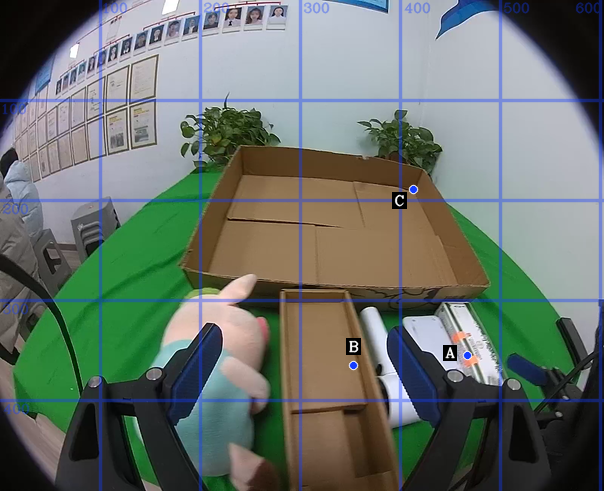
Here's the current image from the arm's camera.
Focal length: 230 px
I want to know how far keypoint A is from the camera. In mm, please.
210 millimetres
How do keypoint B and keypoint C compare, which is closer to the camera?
keypoint B
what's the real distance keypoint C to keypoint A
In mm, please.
392 millimetres
